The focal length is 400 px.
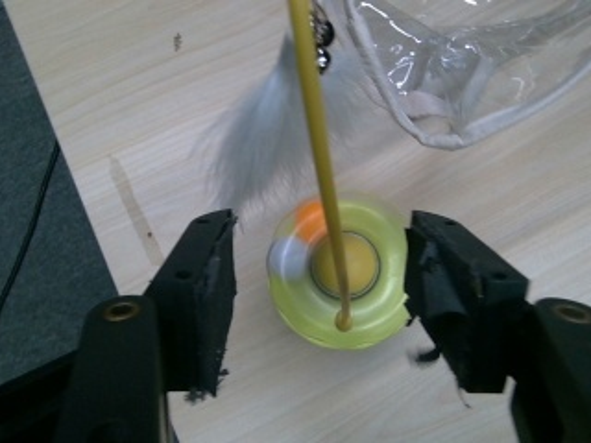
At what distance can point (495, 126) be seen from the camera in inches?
6.64

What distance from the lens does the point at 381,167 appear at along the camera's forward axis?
286 millimetres

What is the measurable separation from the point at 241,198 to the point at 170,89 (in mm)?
102

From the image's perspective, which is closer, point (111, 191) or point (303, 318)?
point (303, 318)

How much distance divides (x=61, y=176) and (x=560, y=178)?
99.4 centimetres

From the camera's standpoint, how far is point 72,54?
307 millimetres

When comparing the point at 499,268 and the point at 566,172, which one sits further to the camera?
the point at 566,172

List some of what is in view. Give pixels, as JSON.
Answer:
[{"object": "feather", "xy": [266, 139]}, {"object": "thin yellow wire", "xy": [316, 139]}, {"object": "toy", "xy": [340, 277]}]

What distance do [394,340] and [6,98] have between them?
3.734 feet

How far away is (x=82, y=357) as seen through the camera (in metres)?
0.059

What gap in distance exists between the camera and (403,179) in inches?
11.16

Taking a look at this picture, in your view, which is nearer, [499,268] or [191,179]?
[499,268]

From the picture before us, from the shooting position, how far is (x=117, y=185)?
0.933 ft

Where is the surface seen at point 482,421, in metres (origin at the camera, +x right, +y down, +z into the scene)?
(0.117, 0.125, 0.250)

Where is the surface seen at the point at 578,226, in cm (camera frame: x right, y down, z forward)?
(19.3, 0.3, 27.5)

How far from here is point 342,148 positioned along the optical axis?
0.947ft

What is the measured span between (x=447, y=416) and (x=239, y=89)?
265 mm

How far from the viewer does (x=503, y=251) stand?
272 millimetres
